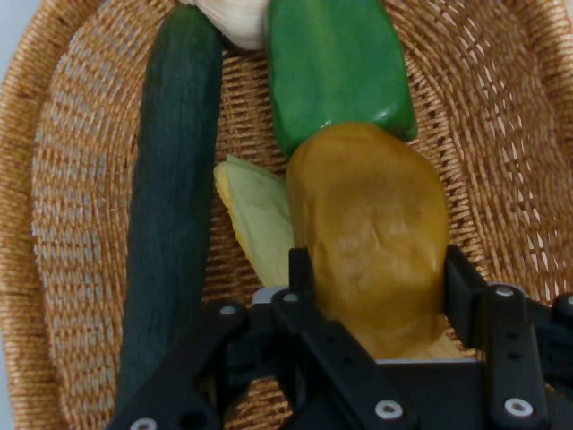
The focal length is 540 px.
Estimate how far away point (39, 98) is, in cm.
26.3
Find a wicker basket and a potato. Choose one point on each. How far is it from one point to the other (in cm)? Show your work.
Wicker basket: pixel (501, 116), depth ~ 24.3 cm
Potato: pixel (367, 225), depth ~ 17.2 cm
Difference across the image ~ 8.4 cm
Depth difference = 24.3 - 17.2 = 7.1 cm
Straight-line distance = sqrt(difference across the image**2 + depth difference**2) = sqrt(8.4**2 + 7.1**2) = 11.0 cm
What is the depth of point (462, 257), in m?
0.174
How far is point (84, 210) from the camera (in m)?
0.283
